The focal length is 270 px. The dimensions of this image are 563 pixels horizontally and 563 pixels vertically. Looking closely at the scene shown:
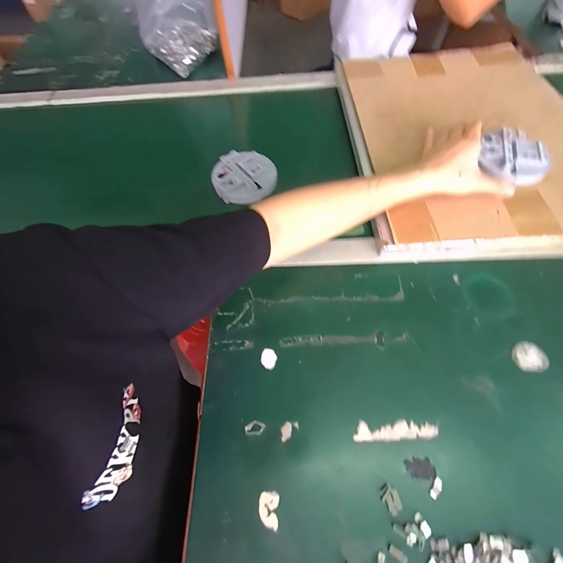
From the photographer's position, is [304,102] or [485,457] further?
[304,102]

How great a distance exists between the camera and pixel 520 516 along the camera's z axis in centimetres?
23.8

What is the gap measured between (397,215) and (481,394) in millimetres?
237

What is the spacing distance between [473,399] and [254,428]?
8.99 inches

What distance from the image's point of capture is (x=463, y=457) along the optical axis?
0.261 m

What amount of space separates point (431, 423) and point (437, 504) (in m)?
0.066

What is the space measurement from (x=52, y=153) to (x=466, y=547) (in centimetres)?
99.7

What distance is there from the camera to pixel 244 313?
13.21 inches

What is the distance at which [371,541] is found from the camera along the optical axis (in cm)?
23.7

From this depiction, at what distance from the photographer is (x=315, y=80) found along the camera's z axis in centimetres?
56.9

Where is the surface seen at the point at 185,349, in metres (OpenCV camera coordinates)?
(-0.220, 0.156, 0.627)

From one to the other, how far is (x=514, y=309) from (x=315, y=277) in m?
0.237

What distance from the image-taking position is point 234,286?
11.09 inches

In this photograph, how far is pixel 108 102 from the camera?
58.9 centimetres

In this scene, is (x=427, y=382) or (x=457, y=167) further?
(x=457, y=167)

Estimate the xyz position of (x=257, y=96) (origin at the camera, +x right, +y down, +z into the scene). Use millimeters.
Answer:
(-54, -406, 601)

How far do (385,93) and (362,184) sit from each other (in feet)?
0.928

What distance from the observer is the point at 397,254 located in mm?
359

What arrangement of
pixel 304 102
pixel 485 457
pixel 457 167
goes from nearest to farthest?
pixel 485 457 < pixel 457 167 < pixel 304 102

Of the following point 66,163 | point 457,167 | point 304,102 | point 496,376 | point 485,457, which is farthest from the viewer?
point 66,163

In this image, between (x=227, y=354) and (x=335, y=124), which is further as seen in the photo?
(x=335, y=124)

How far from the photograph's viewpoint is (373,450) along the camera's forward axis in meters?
0.267

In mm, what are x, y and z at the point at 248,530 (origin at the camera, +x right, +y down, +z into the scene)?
(-30, 223, 245)
